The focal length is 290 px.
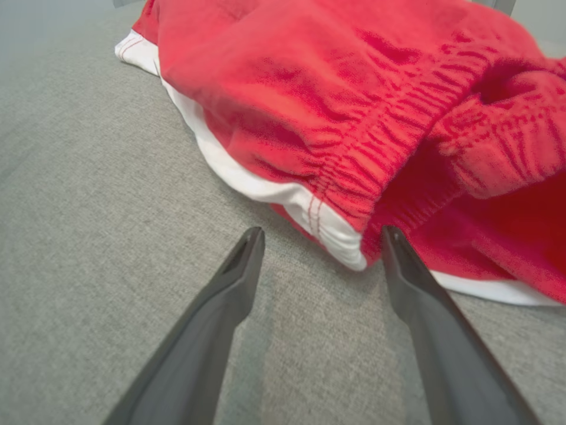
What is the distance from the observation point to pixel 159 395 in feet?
0.190

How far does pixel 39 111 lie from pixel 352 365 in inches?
11.79

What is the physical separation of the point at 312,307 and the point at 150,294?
69 mm

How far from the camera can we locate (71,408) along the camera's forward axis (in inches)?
4.35

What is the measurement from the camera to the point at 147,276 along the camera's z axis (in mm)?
132

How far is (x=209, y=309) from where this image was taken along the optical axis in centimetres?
7.6

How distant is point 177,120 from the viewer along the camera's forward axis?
0.200 metres

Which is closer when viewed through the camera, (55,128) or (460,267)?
(460,267)

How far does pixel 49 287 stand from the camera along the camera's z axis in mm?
142

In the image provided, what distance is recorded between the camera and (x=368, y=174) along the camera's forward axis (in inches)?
3.35

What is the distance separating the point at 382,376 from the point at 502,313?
0.159ft

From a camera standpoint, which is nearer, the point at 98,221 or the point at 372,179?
the point at 372,179

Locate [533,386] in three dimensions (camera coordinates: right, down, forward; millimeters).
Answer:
(78, 55, 81)

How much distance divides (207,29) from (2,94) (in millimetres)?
258

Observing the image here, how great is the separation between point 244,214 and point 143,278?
5.1 cm

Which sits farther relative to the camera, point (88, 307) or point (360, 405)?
point (88, 307)

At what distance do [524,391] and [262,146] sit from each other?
0.390 ft

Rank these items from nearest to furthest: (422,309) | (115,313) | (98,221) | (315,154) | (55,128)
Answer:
(422,309) → (315,154) → (115,313) → (98,221) → (55,128)

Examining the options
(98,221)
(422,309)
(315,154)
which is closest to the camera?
(422,309)

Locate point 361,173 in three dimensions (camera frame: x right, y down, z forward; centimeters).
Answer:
(2.4, -1.2, 8.7)

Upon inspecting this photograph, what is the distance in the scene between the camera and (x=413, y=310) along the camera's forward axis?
76mm

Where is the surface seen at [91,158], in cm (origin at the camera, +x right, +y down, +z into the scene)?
(-12.0, -3.4, 19.1)

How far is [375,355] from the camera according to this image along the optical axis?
0.314 feet
